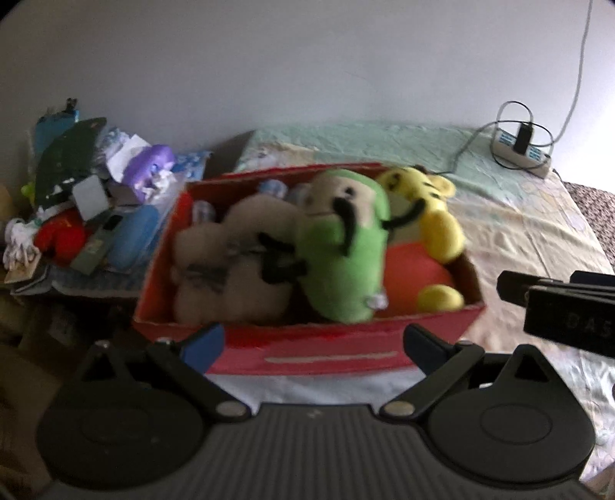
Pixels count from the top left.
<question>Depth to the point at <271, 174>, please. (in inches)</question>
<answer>Around 12.2 inches.</answer>
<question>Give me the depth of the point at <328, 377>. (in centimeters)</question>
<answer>Around 28.7 centimeters.</answer>
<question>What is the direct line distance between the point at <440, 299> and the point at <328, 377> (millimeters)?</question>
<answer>Around 154 millimeters.</answer>
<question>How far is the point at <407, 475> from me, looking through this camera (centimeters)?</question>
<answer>Around 3.9 centimeters.</answer>
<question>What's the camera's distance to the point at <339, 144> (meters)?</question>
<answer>Around 0.581 meters.</answer>
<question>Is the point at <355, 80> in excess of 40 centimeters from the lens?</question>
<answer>Yes.</answer>
